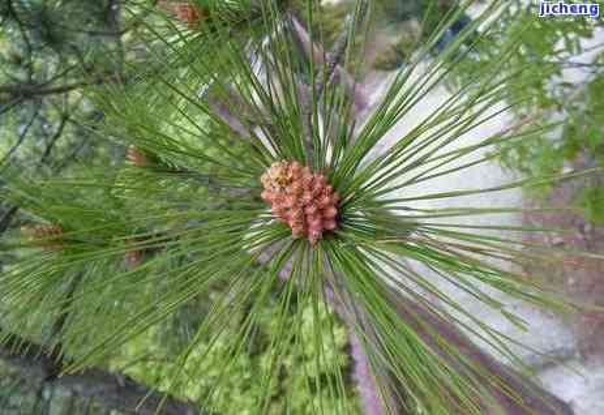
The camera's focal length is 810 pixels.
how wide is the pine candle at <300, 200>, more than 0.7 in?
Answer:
yes
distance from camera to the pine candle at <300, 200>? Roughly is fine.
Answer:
39 cm
